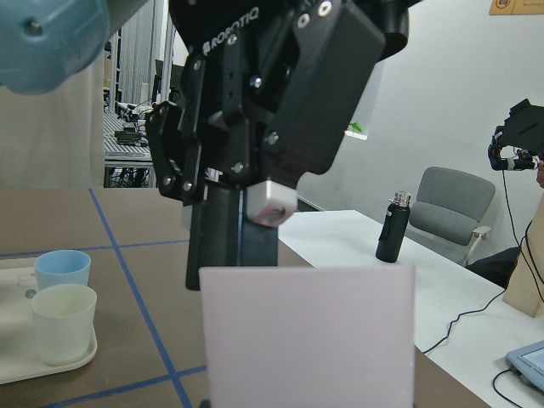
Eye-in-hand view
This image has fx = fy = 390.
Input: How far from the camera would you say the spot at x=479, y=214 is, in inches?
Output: 93.2 in
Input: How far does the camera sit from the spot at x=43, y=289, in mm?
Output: 512 mm
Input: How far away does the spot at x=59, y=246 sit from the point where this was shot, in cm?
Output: 80.7 cm
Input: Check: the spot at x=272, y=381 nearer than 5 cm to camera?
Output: No
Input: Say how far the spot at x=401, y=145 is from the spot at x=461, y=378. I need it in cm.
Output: 237.2 cm
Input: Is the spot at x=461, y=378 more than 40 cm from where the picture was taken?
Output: Yes
